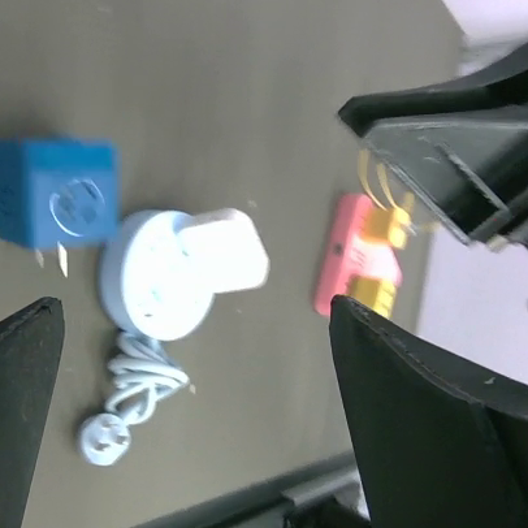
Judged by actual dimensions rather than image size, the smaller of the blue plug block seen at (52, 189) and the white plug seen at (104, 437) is the white plug.
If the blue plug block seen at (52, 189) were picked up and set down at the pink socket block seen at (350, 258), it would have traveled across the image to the right.
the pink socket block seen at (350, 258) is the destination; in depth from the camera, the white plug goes farther
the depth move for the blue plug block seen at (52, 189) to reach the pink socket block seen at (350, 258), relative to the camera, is farther
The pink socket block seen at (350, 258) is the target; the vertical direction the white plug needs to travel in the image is up.
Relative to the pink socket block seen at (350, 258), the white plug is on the left in the image.
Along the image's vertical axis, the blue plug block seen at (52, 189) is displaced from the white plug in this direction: up.
